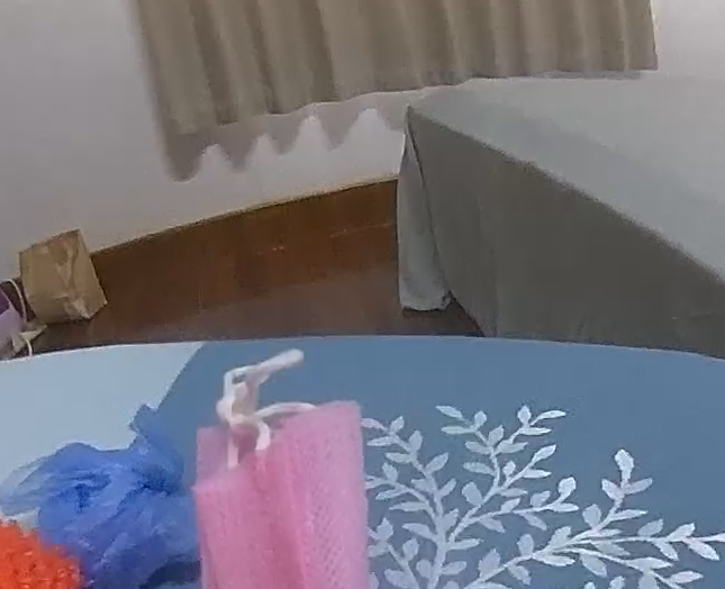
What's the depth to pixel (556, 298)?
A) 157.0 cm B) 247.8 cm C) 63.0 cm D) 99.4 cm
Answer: D
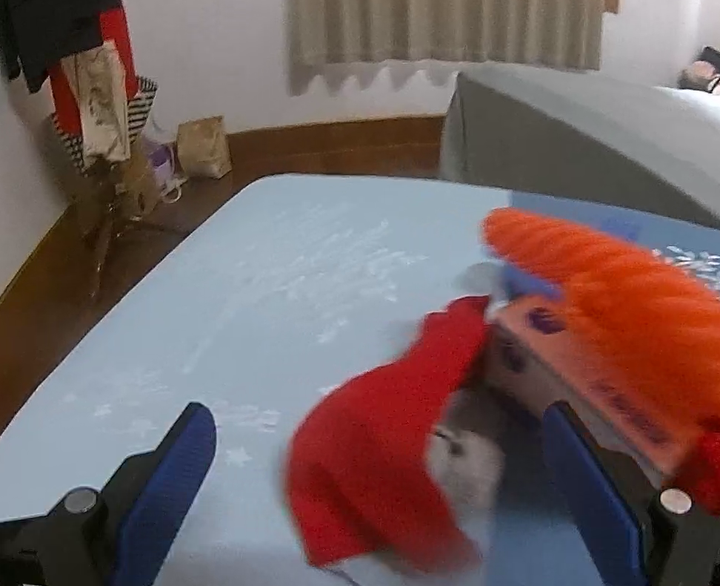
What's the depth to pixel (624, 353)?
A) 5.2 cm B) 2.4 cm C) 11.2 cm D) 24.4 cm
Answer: C
